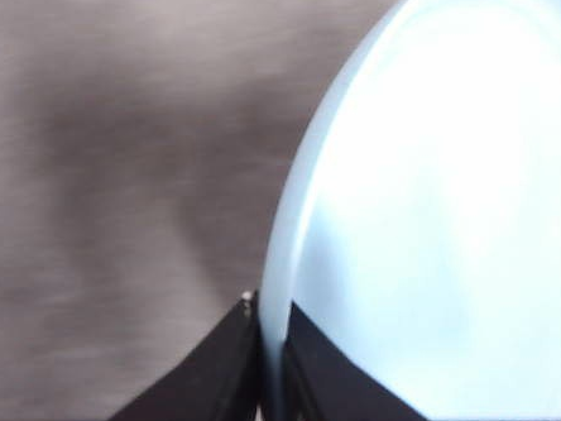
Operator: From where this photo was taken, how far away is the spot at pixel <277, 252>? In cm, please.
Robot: 11.3 centimetres.
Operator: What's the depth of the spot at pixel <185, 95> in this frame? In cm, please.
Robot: 27.6 centimetres.
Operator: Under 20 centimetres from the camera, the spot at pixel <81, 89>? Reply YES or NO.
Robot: NO.
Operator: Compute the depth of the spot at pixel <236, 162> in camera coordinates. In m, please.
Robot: 0.269 metres.
